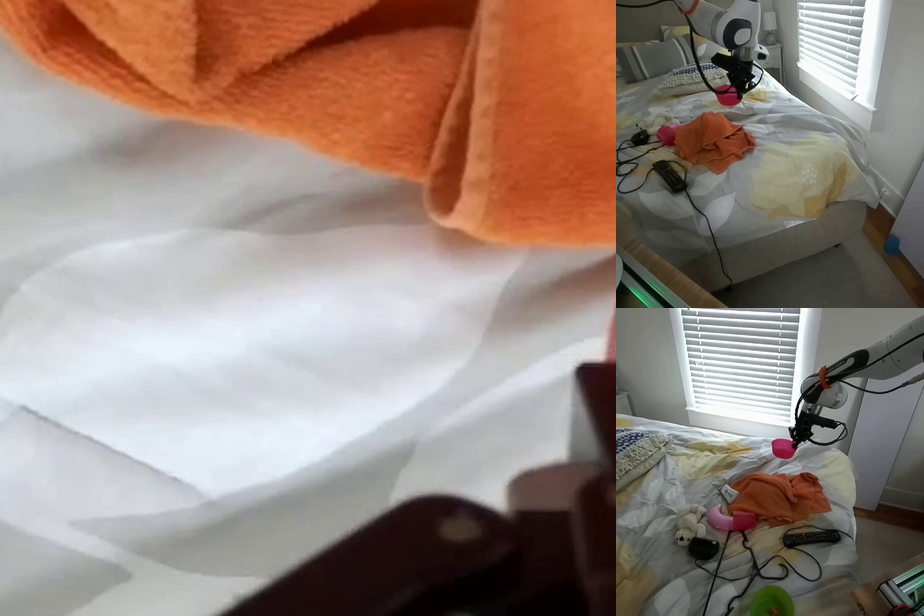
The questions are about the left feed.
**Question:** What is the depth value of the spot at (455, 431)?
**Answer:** 363 mm

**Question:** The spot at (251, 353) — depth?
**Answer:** 335 mm

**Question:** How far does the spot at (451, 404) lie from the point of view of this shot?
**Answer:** 360 mm

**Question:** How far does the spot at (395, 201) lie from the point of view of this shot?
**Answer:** 337 mm

